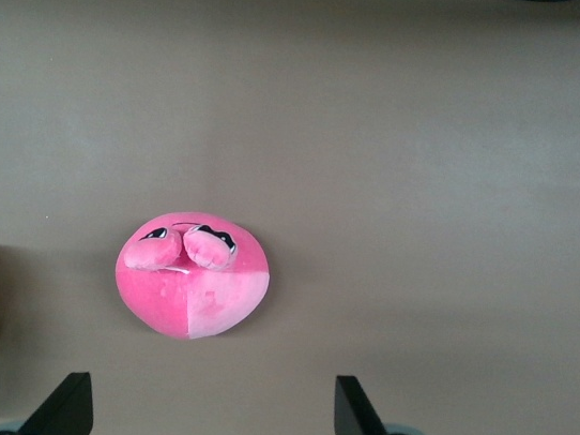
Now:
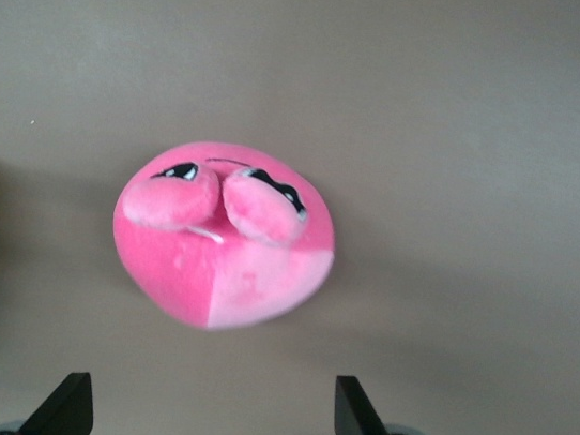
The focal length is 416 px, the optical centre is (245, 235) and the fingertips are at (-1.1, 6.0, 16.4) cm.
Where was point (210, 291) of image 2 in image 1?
[186, 308]
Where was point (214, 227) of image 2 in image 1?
[182, 265]
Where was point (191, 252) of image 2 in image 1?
[170, 284]
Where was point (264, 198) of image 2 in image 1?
[207, 241]
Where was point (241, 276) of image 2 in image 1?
[204, 294]
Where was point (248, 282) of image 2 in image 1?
[210, 297]
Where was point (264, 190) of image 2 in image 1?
[207, 236]
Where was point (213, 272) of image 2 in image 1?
[186, 294]
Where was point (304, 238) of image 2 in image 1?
[241, 263]
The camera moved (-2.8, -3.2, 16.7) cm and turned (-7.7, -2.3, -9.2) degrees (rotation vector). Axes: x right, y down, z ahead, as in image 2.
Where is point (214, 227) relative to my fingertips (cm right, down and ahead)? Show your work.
Same point in image 1: (182, 265)
Lens distortion: small
With the camera's turn undone = (182, 265) rotated by (7.7, 2.3, 9.2) degrees = (199, 200)
Parallax in y = 200 - 227 = -27 px
Pixels from centre = 200 - 235 = -35 px
Depth = (focal length * move down - pixels from centre * move ahead) / parallax = (416 * (-3.2) - (-35) * 16.7) / (-27) = (-1331.2 - (-584.5)) / (-27) = -746.7 / (-27) = 27.7 cm
Right of the camera = (x - centre x) * depth / focal length = (214 - 245) * 27.7 / 416 = -2.1 cm
Down from the camera = (y - centre y) * depth / focal length = (227 - 235) * 27.7 / 416 = -0.5 cm
From the fingertips = (right, down, depth) - fingertips = (-2.1, -0.5, 27.7) - (-1.1, 6.0, 16.4) = (-1.0, -6.5, 11.3) cm
Would closing now pinch that exact spot? no
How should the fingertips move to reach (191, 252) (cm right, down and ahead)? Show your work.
Same point in image 1: (170, 284)
Lens distortion: small
With the camera's turn undone = (170, 284) rotated by (7.7, 2.3, 9.2) degrees = (185, 217)
Parallax in y = 217 - 252 = -35 px
Pixels from centre = 217 - 235 = -18 px
Depth = (focal length * move down - pixels from centre * move ahead) / parallax = (416 * (-3.2) - (-18) * 16.7) / (-35) = (-1331.2 - (-300.6)) / (-35) = -1030.6 / (-35) = 29.4 cm
Right of the camera = (x - centre x) * depth / focal length = (191 - 245) * 29.4 / 416 = -3.8 cm
Down from the camera = (y - centre y) * depth / focal length = (252 - 235) * 29.4 / 416 = 1.2 cm
From the fingertips = (right, down, depth) - fingertips = (-3.8, 1.2, 29.4) - (-1.1, 6.0, 16.4) = (-2.7, -4.8, 13.0) cm
Would closing now pinch that exact spot? no
